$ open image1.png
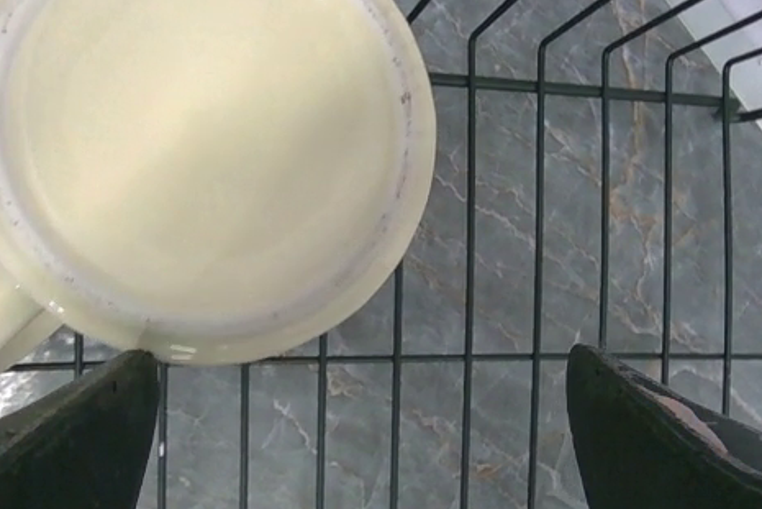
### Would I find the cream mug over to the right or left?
Left.

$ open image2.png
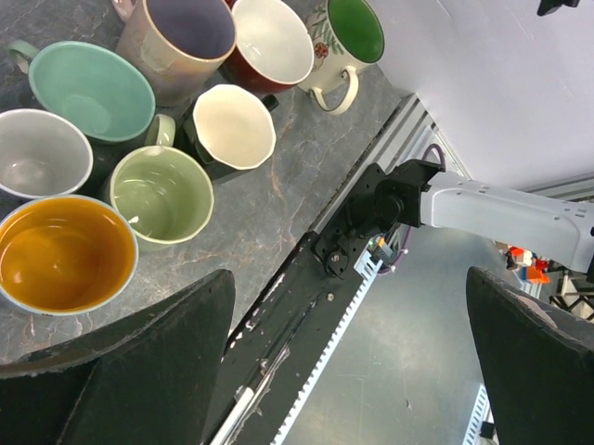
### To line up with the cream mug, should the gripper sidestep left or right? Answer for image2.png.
Left.

